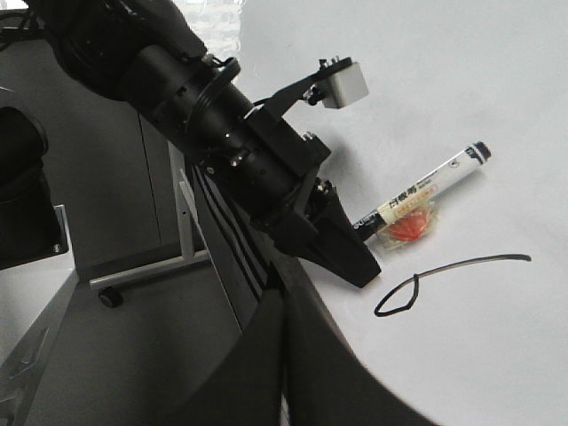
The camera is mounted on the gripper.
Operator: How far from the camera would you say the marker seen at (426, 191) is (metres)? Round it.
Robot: 0.3
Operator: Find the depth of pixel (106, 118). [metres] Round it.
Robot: 1.2
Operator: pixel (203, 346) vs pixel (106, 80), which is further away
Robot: pixel (203, 346)
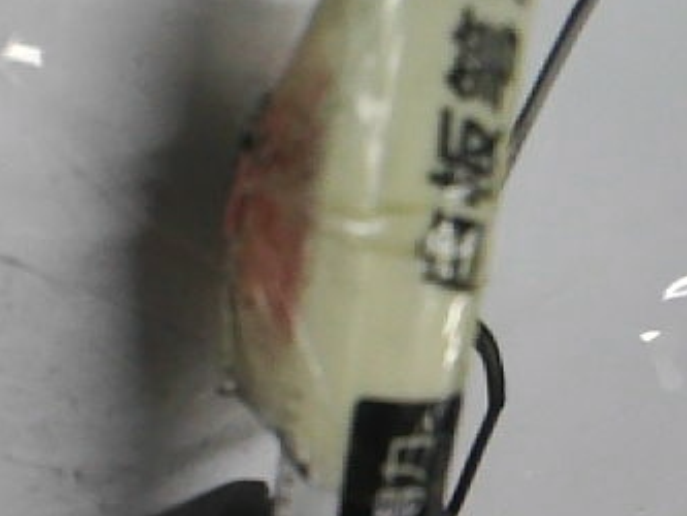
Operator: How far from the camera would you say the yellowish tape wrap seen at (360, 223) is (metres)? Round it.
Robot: 0.1
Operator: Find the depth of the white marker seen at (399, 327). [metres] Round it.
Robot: 0.1
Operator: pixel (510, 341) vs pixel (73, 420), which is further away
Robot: pixel (510, 341)
